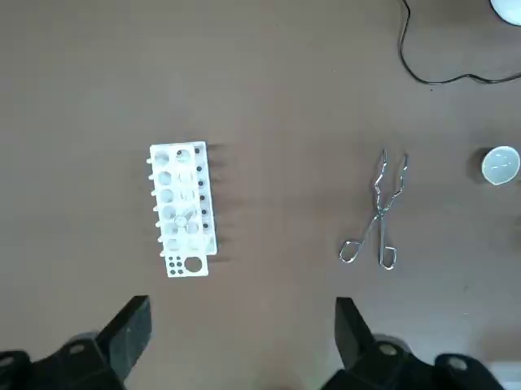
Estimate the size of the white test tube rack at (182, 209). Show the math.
Actual size ≈ 22.5 cm
Opposite edges: (175, 143), (190, 276)
Apparent size = √((190 - 175)² + (276 - 143)²) = 134 px
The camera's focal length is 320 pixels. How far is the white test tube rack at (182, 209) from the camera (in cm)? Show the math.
Distance from the camera = focal length · actual size / apparent size = 320 · 22.5 / 134 = 53.7 cm
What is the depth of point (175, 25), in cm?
53.5
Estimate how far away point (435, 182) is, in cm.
58.5
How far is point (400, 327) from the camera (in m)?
0.659
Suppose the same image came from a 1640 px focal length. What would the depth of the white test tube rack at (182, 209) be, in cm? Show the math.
Distance from the camera = focal length · actual size / apparent size = 1640 · 22.5 / 134 = 275.4 cm
